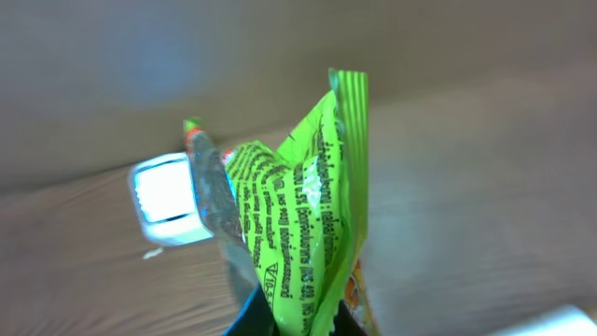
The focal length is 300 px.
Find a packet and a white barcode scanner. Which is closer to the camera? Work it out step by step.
Packet: pixel (299, 185), depth ≈ 7.3 cm
White barcode scanner: pixel (160, 182), depth ≈ 42.8 cm
Compare the depths: 7.3 < 42.8
Closer to the camera: packet
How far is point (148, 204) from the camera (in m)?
0.432
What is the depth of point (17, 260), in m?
0.570
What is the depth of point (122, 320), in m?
0.467
